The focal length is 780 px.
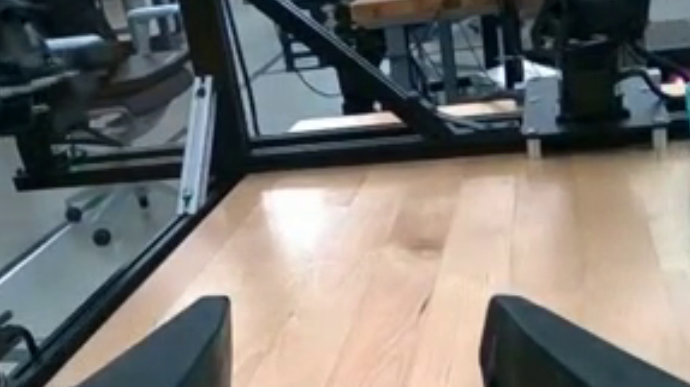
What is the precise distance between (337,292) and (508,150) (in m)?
0.288

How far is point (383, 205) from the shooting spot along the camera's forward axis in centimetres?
67.5

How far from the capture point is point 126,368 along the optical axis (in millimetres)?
78

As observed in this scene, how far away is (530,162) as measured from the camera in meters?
0.717

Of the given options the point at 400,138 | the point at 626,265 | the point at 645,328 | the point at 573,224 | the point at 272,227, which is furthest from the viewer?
the point at 400,138

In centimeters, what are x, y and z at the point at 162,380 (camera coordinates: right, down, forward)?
(-1.8, 1.8, 7.6)

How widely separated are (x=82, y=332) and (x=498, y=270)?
292 mm

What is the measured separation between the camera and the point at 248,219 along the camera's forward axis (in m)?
0.697

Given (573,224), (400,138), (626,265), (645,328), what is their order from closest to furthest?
(645,328)
(626,265)
(573,224)
(400,138)

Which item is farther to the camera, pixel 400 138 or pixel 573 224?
pixel 400 138

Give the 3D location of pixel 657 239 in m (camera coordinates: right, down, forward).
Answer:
(0.210, 0.031, 0.540)

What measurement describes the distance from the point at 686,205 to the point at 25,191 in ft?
2.318

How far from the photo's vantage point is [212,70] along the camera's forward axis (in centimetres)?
78.6

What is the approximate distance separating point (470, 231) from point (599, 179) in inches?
5.28

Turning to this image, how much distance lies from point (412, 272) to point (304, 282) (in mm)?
78

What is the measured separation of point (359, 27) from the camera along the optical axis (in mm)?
2120

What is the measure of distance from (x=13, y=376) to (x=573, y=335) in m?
0.462

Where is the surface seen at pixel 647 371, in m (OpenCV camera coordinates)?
(0.031, 0.018, 0.082)

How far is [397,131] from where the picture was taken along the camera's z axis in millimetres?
804

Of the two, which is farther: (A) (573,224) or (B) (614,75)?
(B) (614,75)

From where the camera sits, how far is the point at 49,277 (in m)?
2.796

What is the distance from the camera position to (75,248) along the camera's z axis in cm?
303.2

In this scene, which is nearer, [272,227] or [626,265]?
[626,265]
